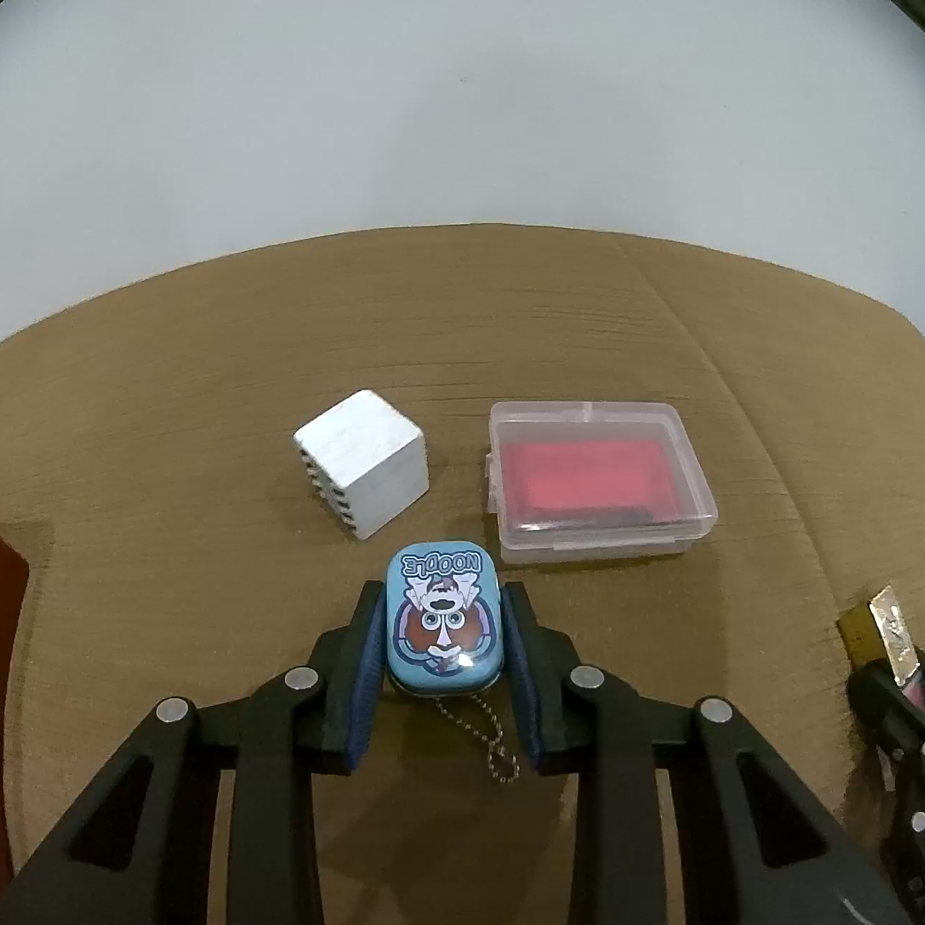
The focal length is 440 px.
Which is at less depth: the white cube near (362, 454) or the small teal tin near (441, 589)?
small teal tin
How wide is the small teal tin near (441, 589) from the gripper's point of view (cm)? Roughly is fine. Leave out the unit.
3
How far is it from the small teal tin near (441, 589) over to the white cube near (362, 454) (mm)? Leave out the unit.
51
